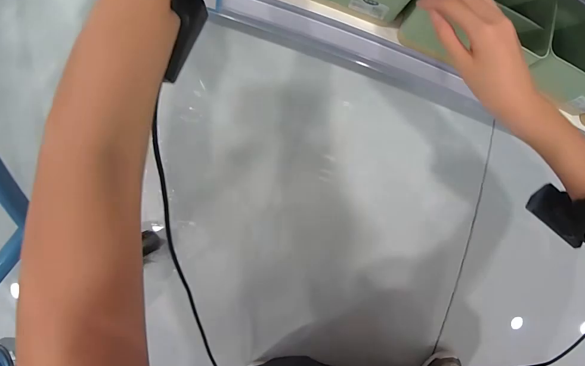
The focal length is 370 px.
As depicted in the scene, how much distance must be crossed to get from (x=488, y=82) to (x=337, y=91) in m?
0.331

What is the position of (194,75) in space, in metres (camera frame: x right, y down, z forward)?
(-0.157, -0.163, 0.546)

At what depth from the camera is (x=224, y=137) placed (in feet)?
1.776

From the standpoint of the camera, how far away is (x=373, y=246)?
0.537 meters

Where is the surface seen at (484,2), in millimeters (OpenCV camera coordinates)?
(151, -140, 236)

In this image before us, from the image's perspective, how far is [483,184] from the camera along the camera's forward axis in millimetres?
549

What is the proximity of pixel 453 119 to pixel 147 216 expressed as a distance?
504mm

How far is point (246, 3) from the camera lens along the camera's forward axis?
1.432 feet

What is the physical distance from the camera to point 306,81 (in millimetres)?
556

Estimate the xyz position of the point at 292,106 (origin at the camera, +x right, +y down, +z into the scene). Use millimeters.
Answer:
(-1, -116, 550)

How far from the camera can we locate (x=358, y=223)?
0.543 meters

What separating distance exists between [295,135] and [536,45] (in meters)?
0.359

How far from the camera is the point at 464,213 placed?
54.4 cm

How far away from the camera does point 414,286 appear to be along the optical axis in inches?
21.00

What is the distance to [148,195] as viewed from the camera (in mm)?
526
